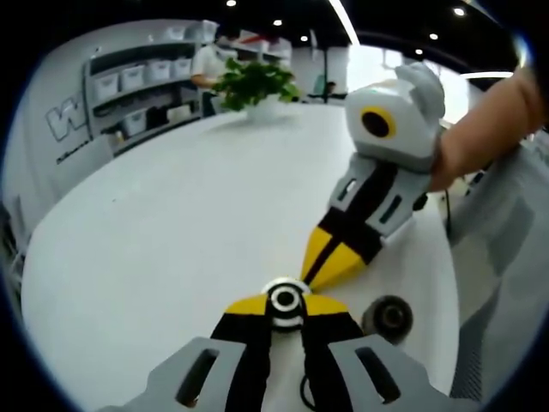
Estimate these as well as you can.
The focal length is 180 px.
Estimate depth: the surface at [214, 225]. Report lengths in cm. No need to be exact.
I'd estimate 21 centimetres.
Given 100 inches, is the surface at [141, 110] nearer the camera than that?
yep
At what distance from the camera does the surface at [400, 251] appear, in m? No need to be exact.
Looks like 0.17 metres.
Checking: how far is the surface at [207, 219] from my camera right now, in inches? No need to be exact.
Estimated at 9 inches.
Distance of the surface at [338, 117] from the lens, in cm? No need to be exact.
I'd estimate 85 centimetres.
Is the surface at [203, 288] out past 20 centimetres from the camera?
nope
